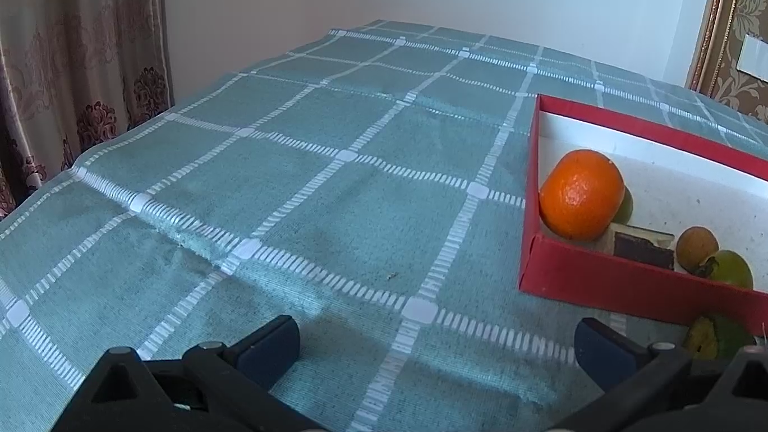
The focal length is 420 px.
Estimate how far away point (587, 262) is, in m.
0.167
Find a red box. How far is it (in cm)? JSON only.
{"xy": [556, 270], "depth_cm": 17.4}
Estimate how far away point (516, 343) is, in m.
0.165
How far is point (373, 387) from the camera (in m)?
0.141
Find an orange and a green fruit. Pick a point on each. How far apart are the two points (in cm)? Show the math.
Orange: at (581, 194), depth ≈ 17.3 cm
Green fruit: at (727, 267), depth ≈ 17.0 cm
Gap in the image plane ≈ 8.9 cm
Depth gap = 17.3 - 17.0 = 0.3 cm
Distance = sqrt(gap in the image plane^2 + depth gap^2) = sqrt(8.9^2 + 0.3^2) = 8.9 cm
